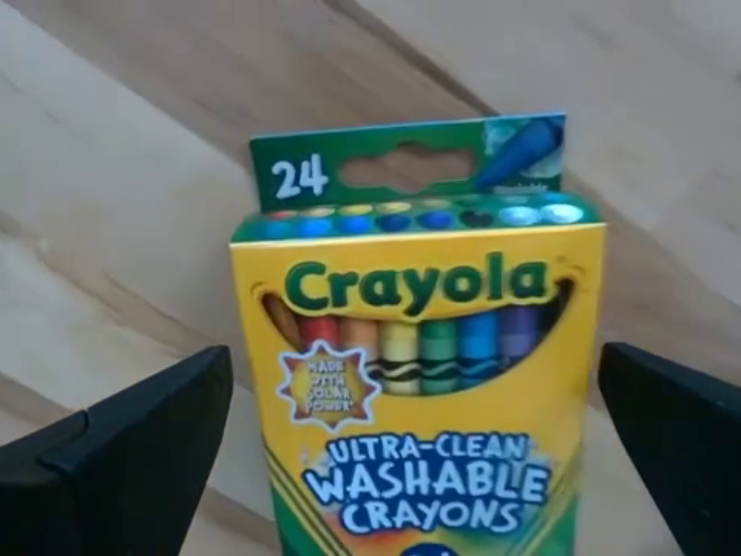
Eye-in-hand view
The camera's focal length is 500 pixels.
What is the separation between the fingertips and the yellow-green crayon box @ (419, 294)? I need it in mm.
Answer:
20
